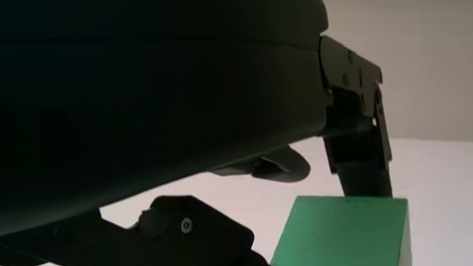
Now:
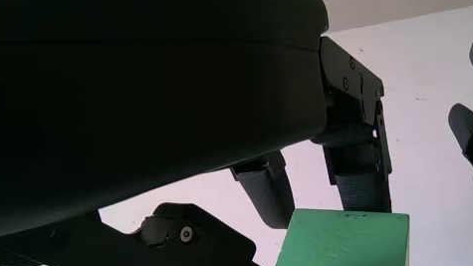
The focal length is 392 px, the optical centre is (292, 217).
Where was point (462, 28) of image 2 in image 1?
out of view
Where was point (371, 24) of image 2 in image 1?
out of view
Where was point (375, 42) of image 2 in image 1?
out of view
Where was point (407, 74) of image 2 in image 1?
out of view
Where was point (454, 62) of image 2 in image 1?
out of view
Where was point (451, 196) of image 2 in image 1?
out of view
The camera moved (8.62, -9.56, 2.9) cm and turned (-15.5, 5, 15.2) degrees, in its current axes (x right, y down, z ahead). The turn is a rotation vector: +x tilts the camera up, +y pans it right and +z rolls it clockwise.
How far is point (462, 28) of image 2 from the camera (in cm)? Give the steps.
In image 1: out of view, so can't triangulate
Estimated depth ≈ 55.5 cm
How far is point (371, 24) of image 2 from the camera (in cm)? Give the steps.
In image 1: out of view, so can't triangulate
Estimated depth ≈ 57.7 cm
